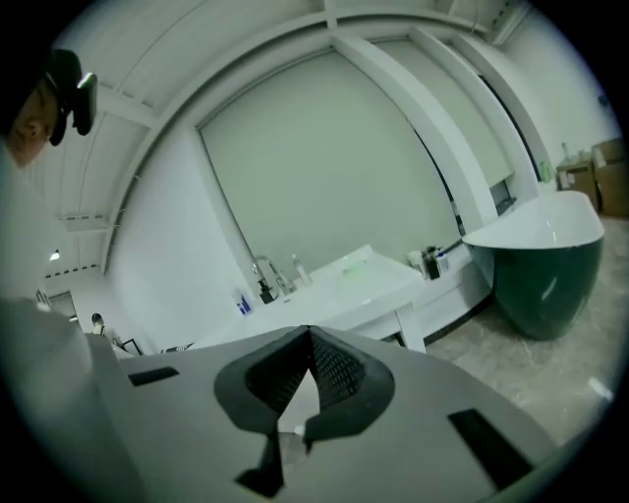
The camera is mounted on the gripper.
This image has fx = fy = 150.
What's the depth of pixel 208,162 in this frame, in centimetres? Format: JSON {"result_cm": 101.5}
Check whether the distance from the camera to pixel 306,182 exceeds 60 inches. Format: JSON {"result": false}
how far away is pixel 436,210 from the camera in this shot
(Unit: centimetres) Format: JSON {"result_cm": 84.6}
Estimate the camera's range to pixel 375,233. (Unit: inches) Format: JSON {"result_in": 36.7}
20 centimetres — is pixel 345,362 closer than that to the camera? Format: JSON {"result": true}
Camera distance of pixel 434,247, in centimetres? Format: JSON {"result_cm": 81.9}
